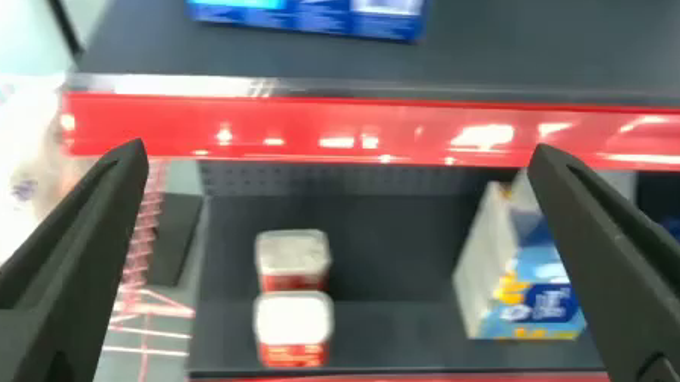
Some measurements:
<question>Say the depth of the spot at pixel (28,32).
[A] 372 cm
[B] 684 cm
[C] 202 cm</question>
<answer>[C]</answer>
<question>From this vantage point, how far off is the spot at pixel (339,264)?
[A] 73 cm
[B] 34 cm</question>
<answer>[A]</answer>
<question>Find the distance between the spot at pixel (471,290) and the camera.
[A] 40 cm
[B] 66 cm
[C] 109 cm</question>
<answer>[B]</answer>
